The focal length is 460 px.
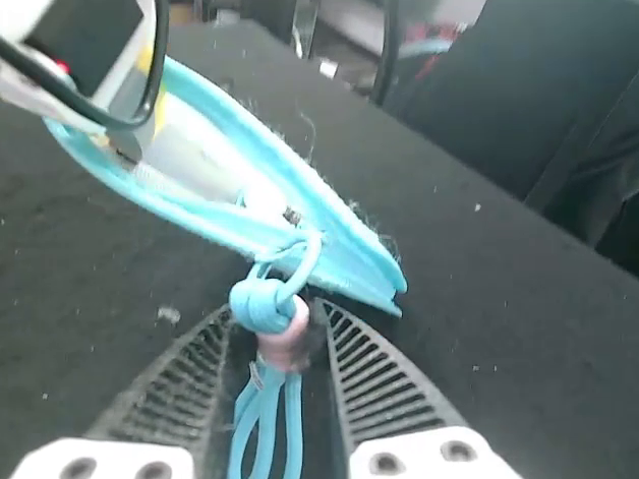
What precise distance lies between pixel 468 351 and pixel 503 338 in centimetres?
3.1

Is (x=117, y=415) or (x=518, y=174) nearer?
(x=117, y=415)

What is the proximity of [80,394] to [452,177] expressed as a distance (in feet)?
1.136

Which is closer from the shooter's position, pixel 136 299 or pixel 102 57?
pixel 102 57

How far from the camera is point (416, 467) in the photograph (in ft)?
0.257

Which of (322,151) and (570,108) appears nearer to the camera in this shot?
(322,151)

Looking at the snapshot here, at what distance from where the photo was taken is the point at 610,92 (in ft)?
1.792

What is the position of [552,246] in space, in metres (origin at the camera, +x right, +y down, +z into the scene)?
(0.194, 0.006, 0.391)

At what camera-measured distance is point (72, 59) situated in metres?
0.114

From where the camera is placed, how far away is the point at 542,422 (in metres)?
0.275

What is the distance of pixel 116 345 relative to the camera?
26.1 cm

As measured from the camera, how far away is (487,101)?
2.103 ft

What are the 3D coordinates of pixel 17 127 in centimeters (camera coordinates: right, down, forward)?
(-24.7, -9.2, 37.4)

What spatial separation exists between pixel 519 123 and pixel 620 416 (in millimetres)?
441

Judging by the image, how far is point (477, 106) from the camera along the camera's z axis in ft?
2.143

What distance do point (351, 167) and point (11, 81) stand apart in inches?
13.05

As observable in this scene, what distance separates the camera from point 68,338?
259mm
